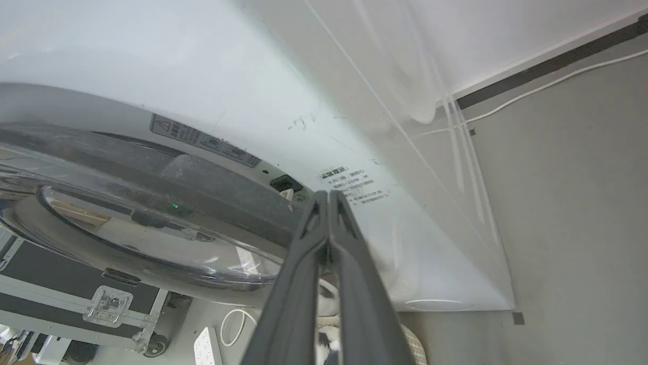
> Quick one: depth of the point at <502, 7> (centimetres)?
50.7
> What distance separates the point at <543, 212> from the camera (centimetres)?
50.1
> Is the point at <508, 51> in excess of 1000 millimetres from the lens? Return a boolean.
False
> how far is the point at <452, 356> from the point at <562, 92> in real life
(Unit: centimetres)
62.4
